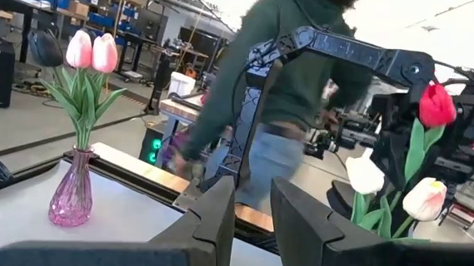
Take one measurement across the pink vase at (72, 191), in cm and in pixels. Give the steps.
Actual size ≈ 13.8 cm
Edge pixels: (67, 226), (78, 150)
Size in the image = sqrt((78 - 67)^2 + (226 - 150)^2) = 77 px
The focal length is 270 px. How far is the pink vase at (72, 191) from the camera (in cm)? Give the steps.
Depth = focal length * actual size / size in the image = 270 * 13.8 / 77 = 48.4 cm
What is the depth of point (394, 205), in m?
0.324
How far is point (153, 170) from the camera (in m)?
0.763
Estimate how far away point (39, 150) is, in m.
2.284
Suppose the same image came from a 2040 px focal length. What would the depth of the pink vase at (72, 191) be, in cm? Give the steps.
Depth = focal length * actual size / size in the image = 2040 * 13.8 / 77 = 365.6 cm
